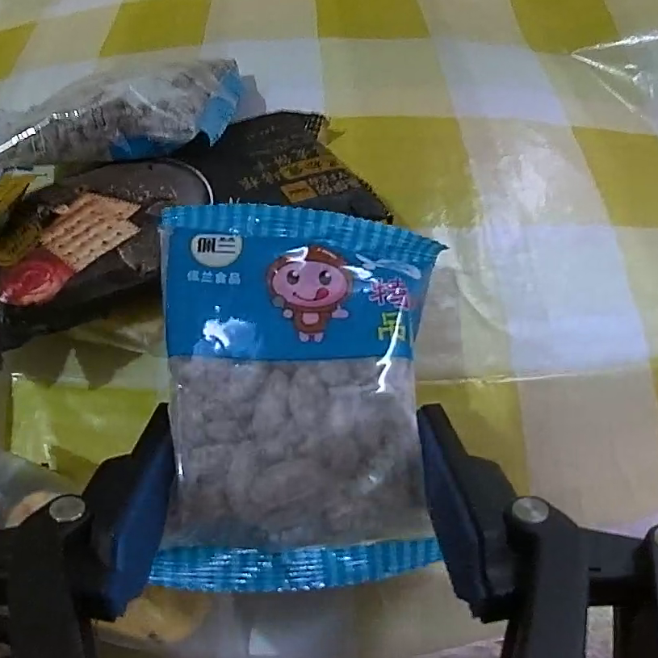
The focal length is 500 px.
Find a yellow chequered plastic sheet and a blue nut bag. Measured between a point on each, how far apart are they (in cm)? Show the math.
Yellow chequered plastic sheet: pixel (559, 20), depth ≈ 21.2 cm
Blue nut bag: pixel (291, 312), depth ≈ 11.3 cm
Gap across the image ≈ 21.1 cm
Depth gap = 21.2 − 11.3 = 9.9 cm
Straight-line distance = √(gap across the image² + depth gap²) = √(21.1² + 9.9²) = 23.3 cm
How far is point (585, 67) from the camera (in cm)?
20.4
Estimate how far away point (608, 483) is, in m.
0.126
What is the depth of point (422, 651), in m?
0.109
